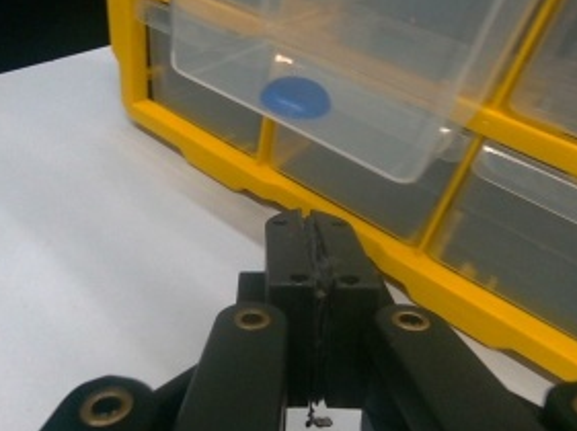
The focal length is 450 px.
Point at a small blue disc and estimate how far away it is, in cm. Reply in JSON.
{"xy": [294, 97], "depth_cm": 16.0}
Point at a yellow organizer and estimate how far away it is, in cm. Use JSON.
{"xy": [549, 181], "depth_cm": 19.5}
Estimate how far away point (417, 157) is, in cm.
14.5
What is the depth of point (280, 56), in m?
0.156
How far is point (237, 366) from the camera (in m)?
0.063
